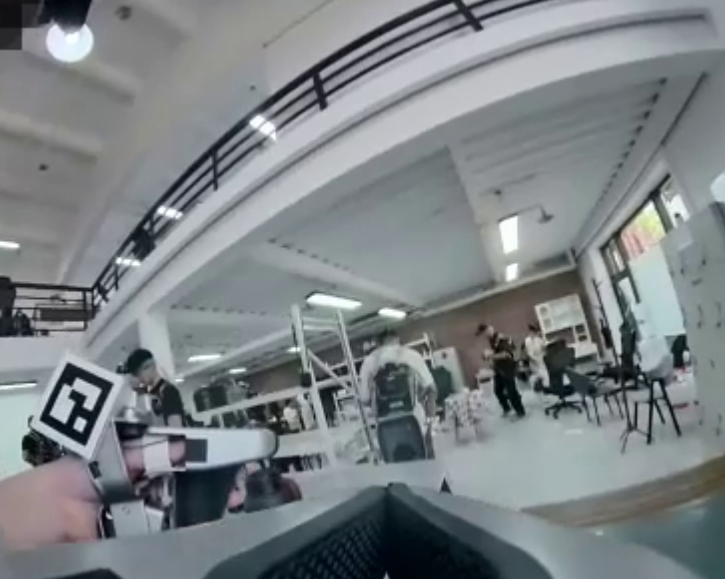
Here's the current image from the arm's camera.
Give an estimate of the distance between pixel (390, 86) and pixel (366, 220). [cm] 146.5 centimetres
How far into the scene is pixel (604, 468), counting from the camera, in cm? 181.4 centimetres
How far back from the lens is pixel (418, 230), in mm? 3520 millimetres
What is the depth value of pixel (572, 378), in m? 3.134 metres
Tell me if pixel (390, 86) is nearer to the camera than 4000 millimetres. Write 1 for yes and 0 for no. 1
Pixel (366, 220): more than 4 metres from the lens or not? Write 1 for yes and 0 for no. 0
